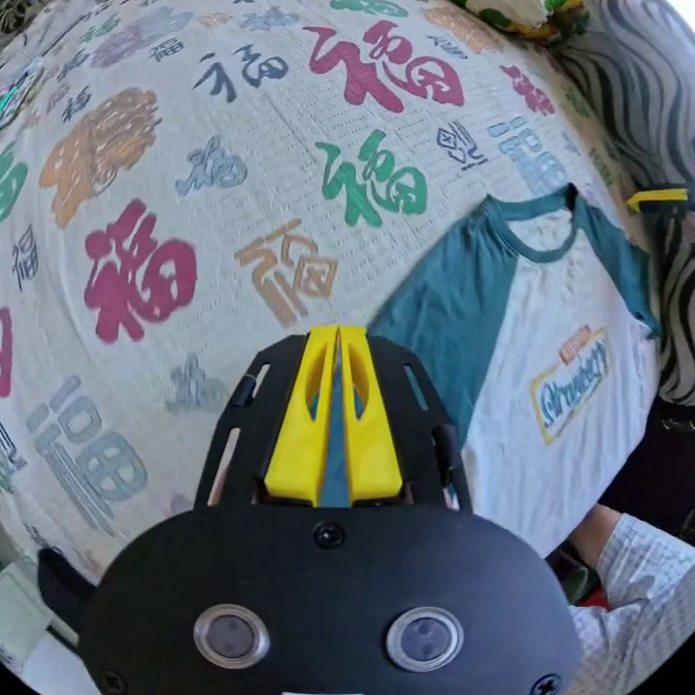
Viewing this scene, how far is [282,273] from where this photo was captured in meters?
0.239

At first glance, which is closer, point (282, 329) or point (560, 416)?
point (282, 329)

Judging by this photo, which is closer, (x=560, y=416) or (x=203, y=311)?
(x=203, y=311)

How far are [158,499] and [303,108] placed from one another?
46.1 centimetres

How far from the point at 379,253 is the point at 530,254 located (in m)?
0.205

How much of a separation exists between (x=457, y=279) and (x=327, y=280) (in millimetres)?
136

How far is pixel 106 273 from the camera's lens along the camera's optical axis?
204 mm

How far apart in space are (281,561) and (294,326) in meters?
0.212

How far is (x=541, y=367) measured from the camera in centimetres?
29.9

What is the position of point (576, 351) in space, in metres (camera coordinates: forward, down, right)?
(0.315, 0.014, 0.331)

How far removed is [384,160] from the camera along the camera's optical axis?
9.77 inches

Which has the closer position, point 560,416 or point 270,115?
point 270,115

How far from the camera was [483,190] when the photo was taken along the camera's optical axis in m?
0.273

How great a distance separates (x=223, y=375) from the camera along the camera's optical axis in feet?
0.773

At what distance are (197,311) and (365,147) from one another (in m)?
0.243

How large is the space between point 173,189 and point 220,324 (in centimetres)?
15.3

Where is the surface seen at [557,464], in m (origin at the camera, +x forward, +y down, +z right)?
(0.326, 0.185, 0.320)

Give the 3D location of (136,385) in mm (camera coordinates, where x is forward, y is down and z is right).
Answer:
(219, 42, -206)

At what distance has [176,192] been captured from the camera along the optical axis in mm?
214

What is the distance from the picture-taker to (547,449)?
316mm

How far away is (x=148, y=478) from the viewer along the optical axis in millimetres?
223
